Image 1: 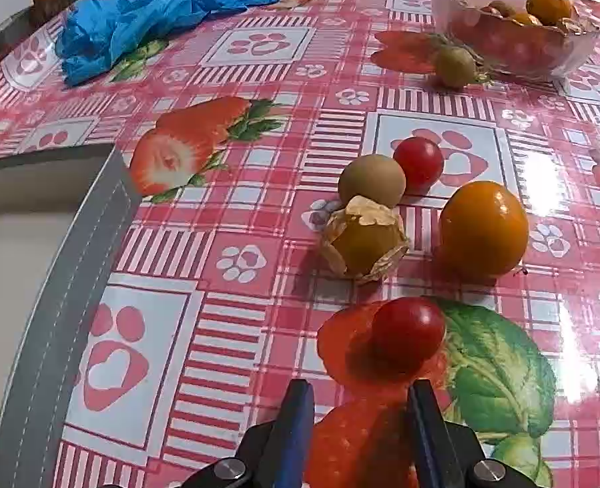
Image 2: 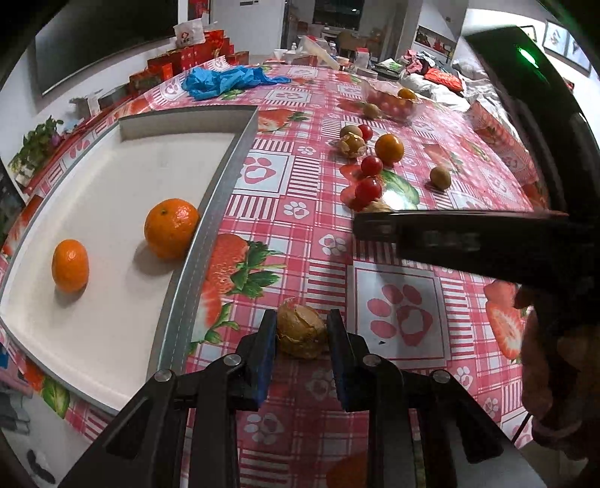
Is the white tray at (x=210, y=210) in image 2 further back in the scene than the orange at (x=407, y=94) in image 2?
nope
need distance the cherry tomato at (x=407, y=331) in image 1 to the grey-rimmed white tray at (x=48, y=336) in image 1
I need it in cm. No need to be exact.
I'd say 12 centimeters.
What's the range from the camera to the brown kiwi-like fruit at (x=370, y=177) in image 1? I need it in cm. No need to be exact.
Maybe 16 centimeters.
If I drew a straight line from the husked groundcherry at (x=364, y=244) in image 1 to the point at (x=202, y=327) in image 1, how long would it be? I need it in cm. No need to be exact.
I get 7 centimeters.
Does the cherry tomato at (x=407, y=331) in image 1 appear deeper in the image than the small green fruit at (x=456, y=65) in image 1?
nope
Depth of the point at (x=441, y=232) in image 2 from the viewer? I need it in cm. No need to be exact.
Roughly 6 centimeters.
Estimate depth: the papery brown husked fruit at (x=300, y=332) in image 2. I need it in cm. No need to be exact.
Its depth is about 11 centimeters.
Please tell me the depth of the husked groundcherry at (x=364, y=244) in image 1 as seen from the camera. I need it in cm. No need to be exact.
14 centimeters, roughly.
